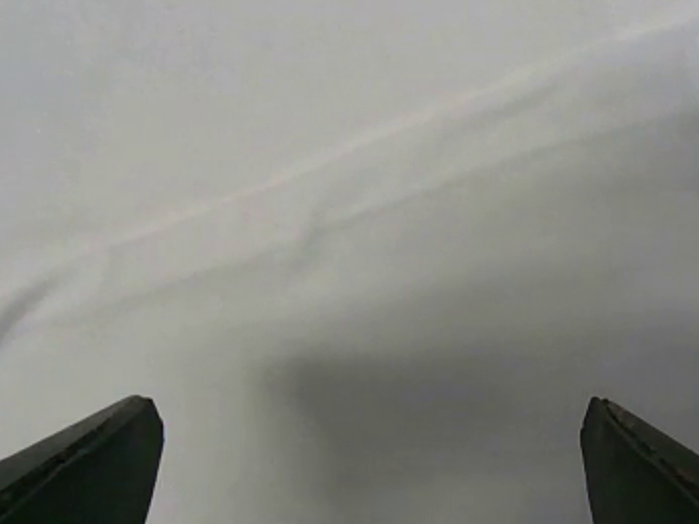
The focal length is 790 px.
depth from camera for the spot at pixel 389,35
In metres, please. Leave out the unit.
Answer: 0.17
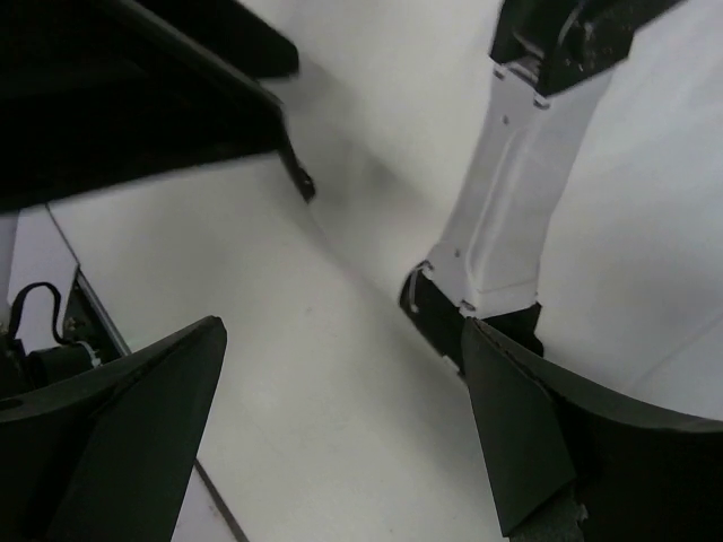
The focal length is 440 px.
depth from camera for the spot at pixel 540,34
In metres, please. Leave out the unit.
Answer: 0.17
